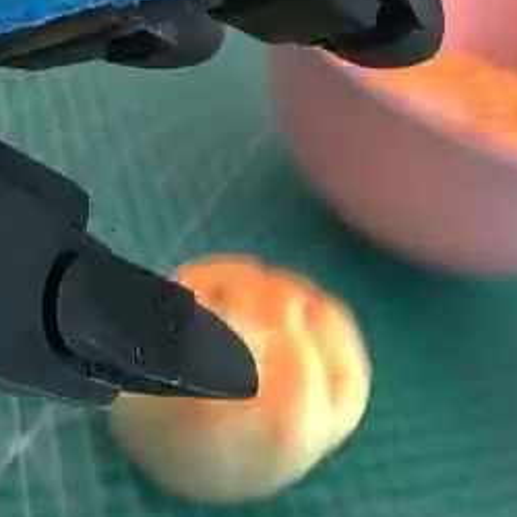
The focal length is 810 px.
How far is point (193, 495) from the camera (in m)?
0.226
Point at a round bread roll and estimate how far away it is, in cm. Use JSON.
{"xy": [205, 447], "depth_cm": 21.3}
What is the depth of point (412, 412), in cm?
28.5
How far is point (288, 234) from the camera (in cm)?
33.9
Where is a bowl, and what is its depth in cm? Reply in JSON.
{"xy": [435, 193], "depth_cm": 27.3}
